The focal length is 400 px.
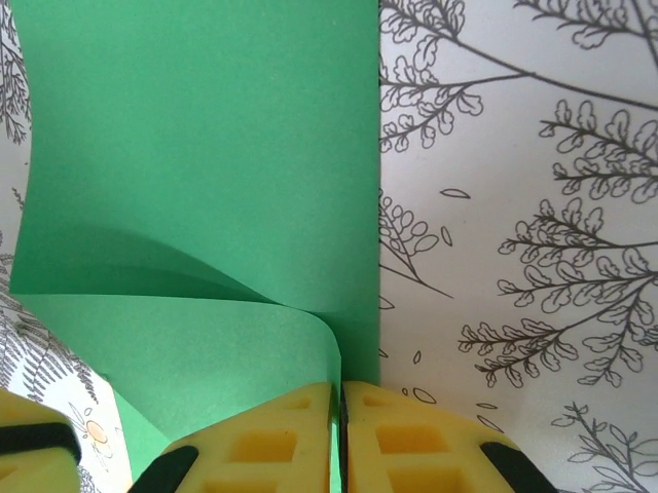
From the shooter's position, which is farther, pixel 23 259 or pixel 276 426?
pixel 23 259

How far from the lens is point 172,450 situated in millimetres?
62

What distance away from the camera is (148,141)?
0.094 meters

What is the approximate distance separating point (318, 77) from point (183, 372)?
89 millimetres

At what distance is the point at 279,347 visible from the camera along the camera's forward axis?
98mm

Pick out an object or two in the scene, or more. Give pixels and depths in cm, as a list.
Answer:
- sheet [206, 154]: 8.8 cm

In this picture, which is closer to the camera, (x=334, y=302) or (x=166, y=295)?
(x=334, y=302)

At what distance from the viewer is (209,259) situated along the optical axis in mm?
98

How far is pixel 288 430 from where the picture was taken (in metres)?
0.069

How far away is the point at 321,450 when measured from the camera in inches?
2.43

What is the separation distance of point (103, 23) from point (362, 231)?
0.242 ft

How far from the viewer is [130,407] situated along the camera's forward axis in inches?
5.34

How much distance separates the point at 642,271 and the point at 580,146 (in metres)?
0.022

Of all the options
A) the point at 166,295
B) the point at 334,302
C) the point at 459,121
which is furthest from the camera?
the point at 166,295

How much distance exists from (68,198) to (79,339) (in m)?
0.051

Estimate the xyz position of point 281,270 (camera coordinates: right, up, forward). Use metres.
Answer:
(-0.011, -0.005, 0.090)

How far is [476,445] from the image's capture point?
0.062 metres

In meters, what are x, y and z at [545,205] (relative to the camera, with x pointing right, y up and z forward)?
(0.035, 0.007, 0.065)
